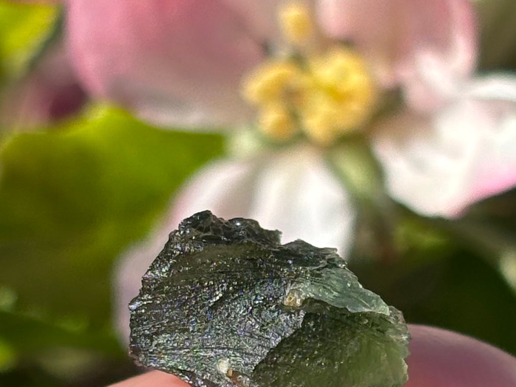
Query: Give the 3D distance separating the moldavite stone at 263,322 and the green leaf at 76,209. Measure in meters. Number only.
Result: 0.023
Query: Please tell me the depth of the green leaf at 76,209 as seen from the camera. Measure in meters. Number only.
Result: 0.090
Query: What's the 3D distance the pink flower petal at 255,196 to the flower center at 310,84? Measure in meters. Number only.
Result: 0.008
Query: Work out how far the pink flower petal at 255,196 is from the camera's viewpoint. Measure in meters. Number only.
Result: 0.087
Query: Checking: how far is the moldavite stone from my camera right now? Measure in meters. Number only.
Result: 0.072
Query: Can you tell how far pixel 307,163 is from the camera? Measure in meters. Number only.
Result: 0.088
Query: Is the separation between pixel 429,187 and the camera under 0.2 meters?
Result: yes
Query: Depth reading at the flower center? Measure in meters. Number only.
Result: 0.088
